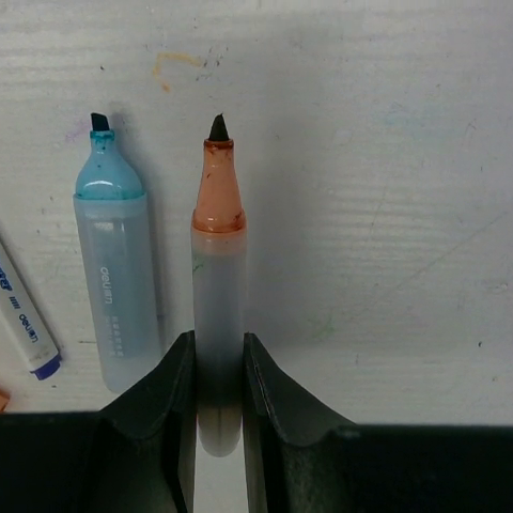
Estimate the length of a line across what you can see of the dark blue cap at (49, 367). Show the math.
Actual size ≈ 1.1 cm
Endpoints: (37, 376), (61, 359)
Size in the image = √((61 − 37)² + (376 − 359)²) = 29 px
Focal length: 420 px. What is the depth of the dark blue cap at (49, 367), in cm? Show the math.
Depth = focal length × actual size ÷ size in the image = 420 × 1.1 ÷ 29 = 15.9 cm
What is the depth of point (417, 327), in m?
0.15
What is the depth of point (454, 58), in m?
0.12
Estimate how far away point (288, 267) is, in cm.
14.6
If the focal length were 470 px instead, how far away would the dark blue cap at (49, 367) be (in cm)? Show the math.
Depth = focal length × actual size ÷ size in the image = 470 × 1.1 ÷ 29 = 17.8 cm
